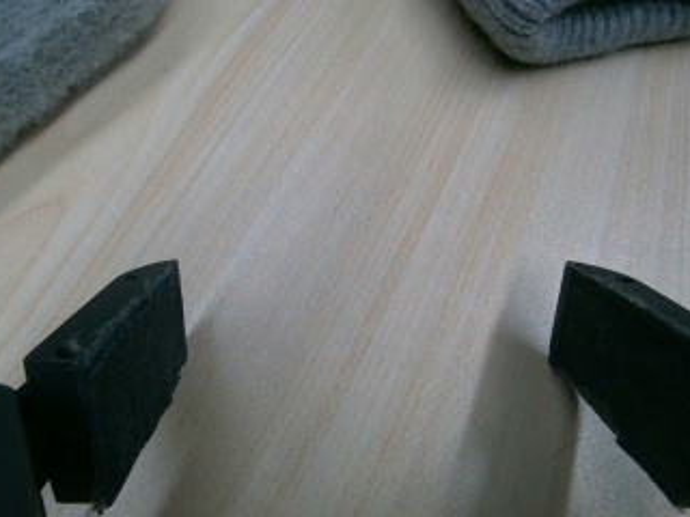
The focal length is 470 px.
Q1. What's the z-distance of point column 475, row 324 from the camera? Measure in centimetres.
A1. around 11.0 cm

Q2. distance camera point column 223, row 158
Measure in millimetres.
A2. around 129 mm

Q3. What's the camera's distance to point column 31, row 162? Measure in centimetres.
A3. around 12.6 cm

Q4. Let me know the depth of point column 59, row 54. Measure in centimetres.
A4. around 12.9 cm

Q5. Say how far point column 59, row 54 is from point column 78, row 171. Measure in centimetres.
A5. around 3.5 cm

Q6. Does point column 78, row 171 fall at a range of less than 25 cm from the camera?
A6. yes

